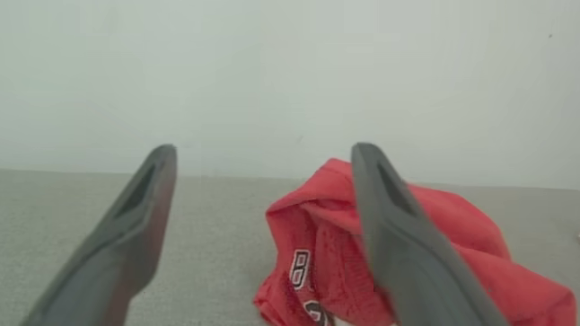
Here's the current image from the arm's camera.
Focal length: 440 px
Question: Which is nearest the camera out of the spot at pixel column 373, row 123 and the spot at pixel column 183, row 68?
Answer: the spot at pixel column 183, row 68

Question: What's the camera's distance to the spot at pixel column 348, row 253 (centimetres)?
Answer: 24.7 cm

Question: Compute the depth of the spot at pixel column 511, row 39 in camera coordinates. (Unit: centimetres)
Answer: 69.2 cm

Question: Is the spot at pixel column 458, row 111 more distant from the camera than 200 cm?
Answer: nope

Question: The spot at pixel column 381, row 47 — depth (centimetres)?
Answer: 63.5 cm

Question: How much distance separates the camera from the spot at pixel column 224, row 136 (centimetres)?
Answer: 62.4 cm

